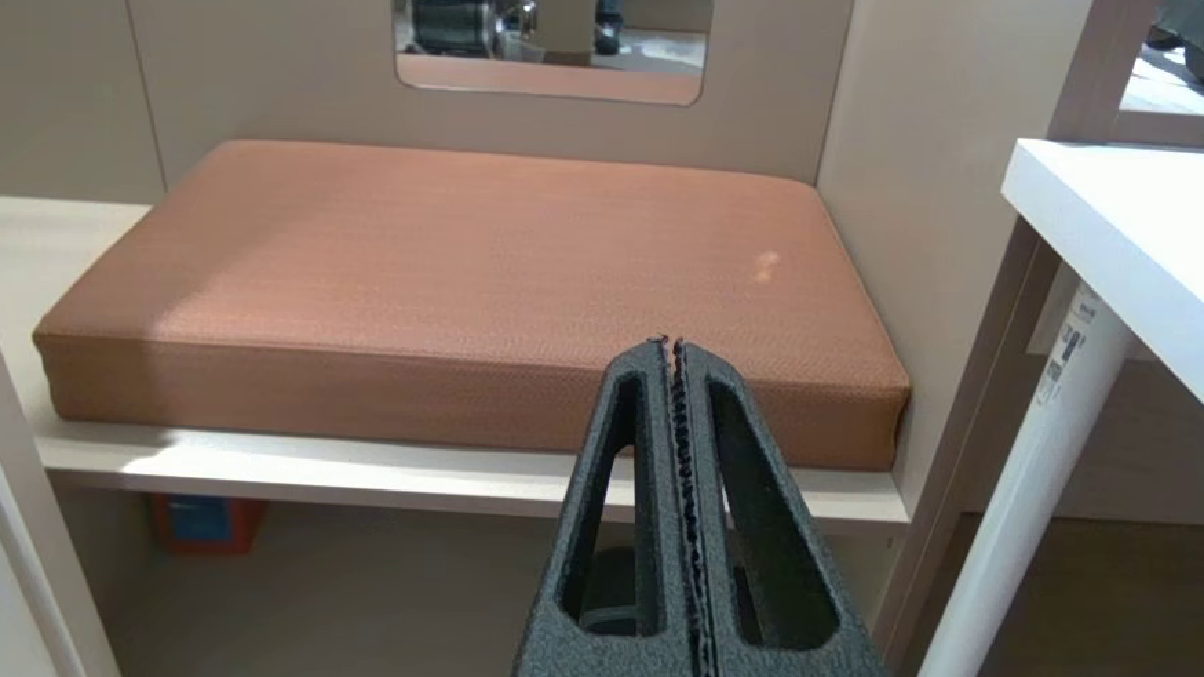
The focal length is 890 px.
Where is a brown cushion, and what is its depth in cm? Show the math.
Pixel: (391, 294)
Edge pixels: (86, 273), (881, 327)
Size in pixels = √((881 - 86)² + (327 - 273)²) = 797 px
True size ≈ 66.4 cm
Distance = focal length × true size / size in pixels = 890 × 66.4 / 797 = 74.1 cm
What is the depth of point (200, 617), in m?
1.00
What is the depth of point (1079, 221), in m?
0.45
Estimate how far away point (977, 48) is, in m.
0.61
